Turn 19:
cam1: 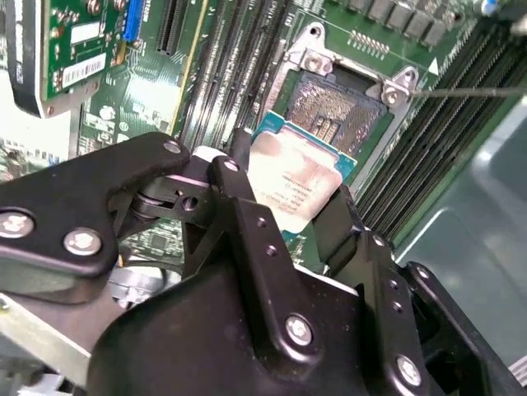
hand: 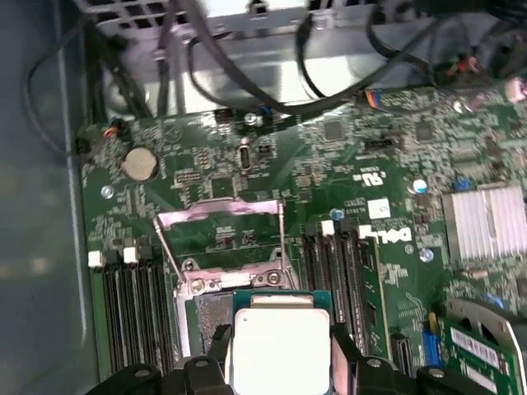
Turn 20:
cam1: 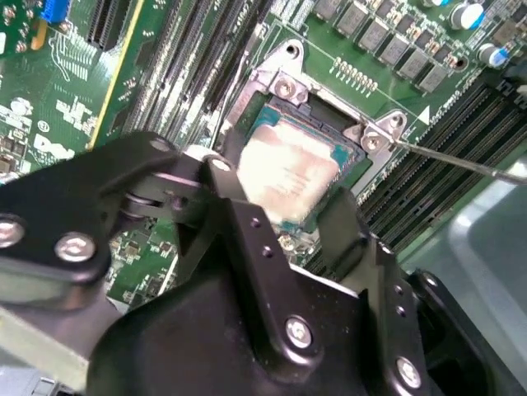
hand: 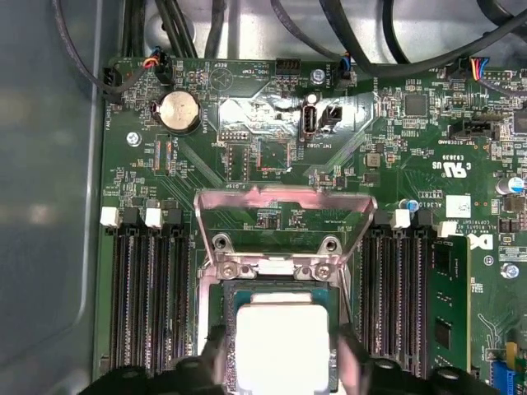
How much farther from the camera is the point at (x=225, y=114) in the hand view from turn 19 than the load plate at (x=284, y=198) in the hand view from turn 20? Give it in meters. 0.037 m
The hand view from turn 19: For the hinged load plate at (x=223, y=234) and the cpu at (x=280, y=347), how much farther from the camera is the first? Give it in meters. 0.063 m
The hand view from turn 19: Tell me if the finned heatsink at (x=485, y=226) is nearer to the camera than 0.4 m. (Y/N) Y
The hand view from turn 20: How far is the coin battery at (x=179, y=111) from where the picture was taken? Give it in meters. 0.163 m
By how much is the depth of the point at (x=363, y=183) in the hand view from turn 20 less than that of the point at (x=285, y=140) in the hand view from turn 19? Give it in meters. 0.040 m
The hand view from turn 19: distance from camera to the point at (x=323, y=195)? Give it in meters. 0.206 m
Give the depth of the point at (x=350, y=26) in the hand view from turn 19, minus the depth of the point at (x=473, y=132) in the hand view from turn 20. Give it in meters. 0.064 m
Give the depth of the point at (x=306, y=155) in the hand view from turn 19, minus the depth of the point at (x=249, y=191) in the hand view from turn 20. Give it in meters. 0.043 m
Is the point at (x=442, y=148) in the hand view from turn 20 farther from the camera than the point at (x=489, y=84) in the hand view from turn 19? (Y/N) N
